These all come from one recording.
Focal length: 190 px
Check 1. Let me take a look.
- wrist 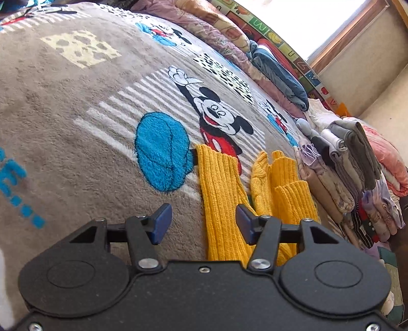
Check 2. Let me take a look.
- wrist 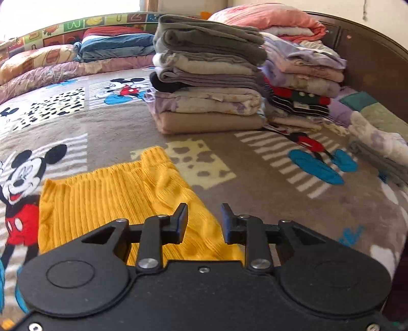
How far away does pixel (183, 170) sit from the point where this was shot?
The camera is 21.5 cm from pixel (183, 170).
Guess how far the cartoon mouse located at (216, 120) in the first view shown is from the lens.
It's about 36.3 cm away.
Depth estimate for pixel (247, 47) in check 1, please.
Approximately 108.6 cm.
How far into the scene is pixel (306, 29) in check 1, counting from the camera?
Roughly 126.9 cm.
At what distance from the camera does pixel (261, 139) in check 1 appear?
Its depth is about 44.8 cm.
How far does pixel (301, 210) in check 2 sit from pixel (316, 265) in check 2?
approx 14.7 cm
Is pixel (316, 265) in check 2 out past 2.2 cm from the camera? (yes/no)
yes
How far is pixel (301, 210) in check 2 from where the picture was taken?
Somewhere near 18.2 cm.
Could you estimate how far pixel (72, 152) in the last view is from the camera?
22.1 cm.
